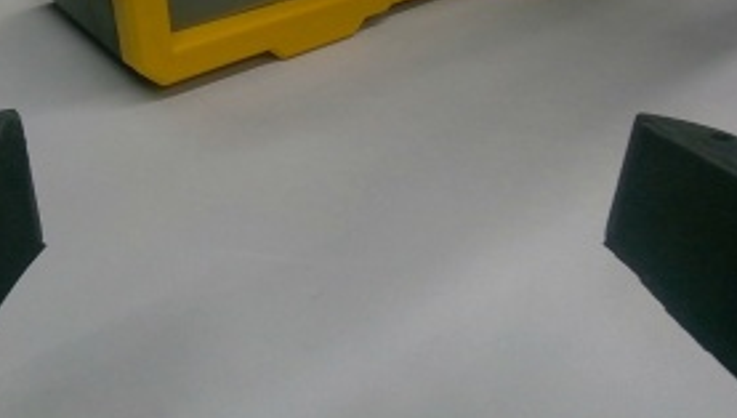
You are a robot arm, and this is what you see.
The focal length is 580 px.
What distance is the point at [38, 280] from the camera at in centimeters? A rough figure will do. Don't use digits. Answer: seventeen centimetres
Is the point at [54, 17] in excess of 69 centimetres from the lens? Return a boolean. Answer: false
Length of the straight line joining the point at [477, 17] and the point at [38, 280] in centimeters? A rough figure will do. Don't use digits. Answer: twenty-nine centimetres
